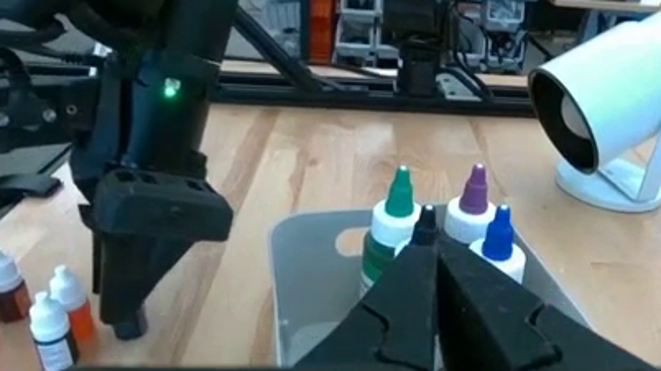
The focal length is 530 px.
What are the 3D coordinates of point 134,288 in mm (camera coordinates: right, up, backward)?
(-104, -54, -295)

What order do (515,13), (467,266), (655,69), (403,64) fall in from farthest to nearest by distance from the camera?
(515,13) → (403,64) → (655,69) → (467,266)

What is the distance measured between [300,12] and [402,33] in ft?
6.431

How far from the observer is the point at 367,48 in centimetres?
223.2

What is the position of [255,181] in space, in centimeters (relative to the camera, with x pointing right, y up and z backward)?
(-6.9, 0.4, -50.8)

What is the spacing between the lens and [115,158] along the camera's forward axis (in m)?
0.277

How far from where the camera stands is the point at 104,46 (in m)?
0.271

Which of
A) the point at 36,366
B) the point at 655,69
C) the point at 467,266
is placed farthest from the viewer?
the point at 655,69

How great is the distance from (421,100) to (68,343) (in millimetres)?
480

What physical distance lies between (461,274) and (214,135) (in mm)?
534

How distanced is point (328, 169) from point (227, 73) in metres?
0.275

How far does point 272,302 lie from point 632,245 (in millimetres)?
296

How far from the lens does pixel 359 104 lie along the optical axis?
2.195ft

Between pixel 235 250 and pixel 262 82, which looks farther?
pixel 262 82

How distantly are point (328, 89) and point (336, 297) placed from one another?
15.19 inches

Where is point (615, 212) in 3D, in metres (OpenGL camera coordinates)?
(0.261, -0.025, -0.464)

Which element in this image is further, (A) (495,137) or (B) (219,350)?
(A) (495,137)

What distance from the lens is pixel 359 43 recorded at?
2.267 m

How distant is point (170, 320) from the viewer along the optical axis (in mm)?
347

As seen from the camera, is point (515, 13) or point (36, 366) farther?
point (515, 13)

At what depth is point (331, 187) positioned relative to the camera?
1.630 ft

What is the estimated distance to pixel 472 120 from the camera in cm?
64.6

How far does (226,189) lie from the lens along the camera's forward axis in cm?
49.2
